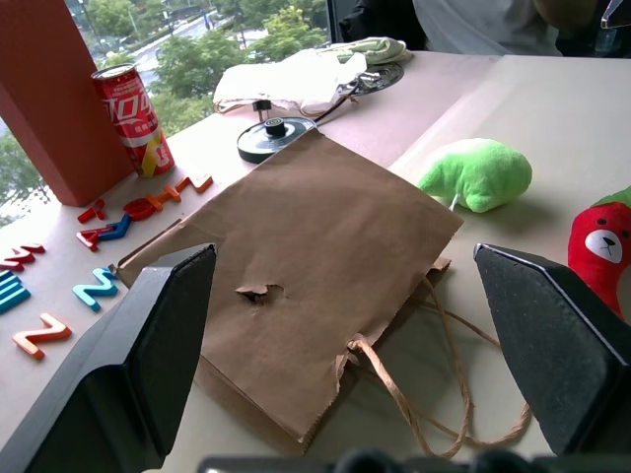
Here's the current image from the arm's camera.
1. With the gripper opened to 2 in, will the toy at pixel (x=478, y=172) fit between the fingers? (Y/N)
N
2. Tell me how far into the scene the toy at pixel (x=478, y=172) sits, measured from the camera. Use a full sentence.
The toy at pixel (x=478, y=172) is at a depth of 12.9 in.
